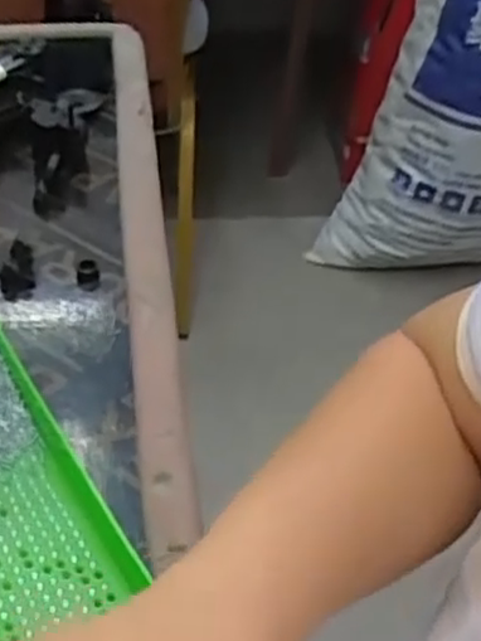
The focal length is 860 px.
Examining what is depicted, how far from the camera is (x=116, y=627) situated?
0.873 ft

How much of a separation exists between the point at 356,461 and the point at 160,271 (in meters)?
0.25

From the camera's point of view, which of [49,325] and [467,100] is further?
[467,100]

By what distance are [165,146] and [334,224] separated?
491 mm

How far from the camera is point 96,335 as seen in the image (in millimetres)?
547

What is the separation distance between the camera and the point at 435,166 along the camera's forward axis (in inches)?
71.08

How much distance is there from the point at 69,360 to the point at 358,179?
1.57m

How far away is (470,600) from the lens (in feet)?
1.05

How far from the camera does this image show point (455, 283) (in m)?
2.12

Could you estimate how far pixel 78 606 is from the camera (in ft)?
1.27

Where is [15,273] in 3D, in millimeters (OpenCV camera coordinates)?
(-157, -33, 591)

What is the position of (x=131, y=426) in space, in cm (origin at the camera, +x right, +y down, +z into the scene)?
(-6.4, 6.2, 49.2)

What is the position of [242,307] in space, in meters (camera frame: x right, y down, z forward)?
(0.001, -0.025, 1.877)

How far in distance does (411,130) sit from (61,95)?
110.2cm

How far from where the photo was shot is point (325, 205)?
2229mm

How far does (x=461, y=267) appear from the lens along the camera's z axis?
82.93 inches

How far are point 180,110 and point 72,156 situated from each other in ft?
3.26

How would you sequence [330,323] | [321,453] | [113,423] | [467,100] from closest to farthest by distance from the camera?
[321,453] < [113,423] < [467,100] < [330,323]

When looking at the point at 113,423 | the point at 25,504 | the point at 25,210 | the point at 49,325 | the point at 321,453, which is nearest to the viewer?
the point at 321,453

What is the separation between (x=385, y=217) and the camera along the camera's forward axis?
1934 millimetres

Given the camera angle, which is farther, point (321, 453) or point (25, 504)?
point (25, 504)

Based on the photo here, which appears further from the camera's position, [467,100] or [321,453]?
[467,100]

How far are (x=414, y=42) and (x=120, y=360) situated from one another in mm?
1531
